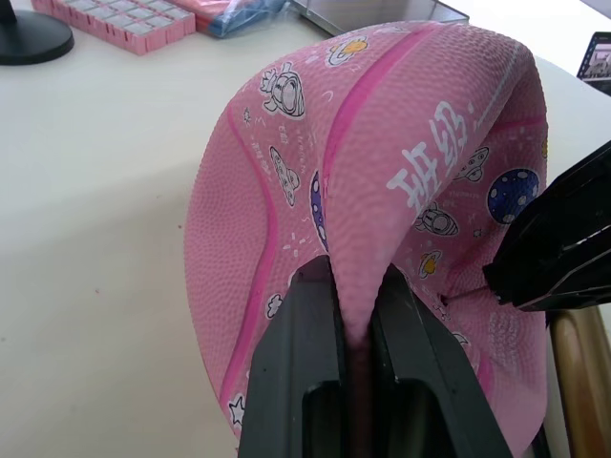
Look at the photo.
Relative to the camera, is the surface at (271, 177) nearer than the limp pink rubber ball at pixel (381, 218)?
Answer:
no
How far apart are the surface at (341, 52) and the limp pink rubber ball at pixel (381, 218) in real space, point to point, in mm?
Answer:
It comes to 50 mm.
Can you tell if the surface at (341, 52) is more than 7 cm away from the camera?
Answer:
yes
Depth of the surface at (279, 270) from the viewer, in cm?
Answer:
11.8 cm, roughly.
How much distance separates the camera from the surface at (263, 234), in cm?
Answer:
The camera is 12.9 cm from the surface at (263, 234).
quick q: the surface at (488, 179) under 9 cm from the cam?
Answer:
no
